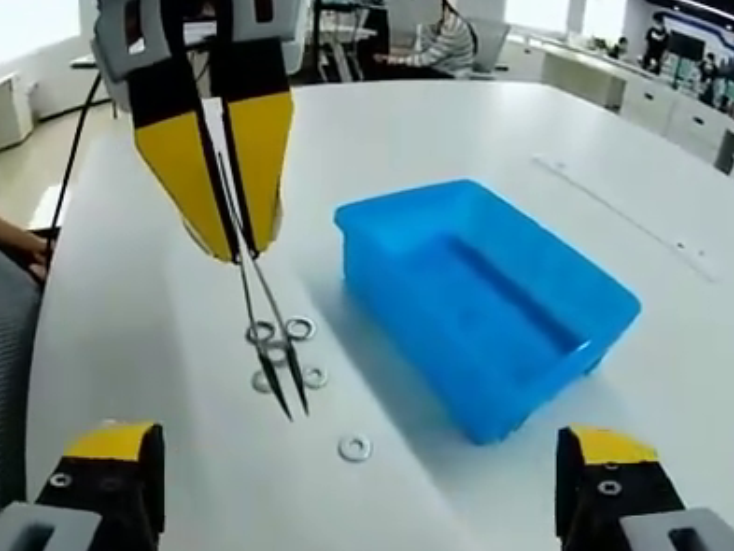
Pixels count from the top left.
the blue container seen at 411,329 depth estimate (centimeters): 20.9
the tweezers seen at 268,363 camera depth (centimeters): 21.2
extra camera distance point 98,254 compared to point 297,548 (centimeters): 14.2
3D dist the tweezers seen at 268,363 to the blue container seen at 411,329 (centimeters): 8.1
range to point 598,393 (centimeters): 20.6
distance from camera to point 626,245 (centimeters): 33.9
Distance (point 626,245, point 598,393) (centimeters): 20.7
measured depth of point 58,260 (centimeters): 27.0
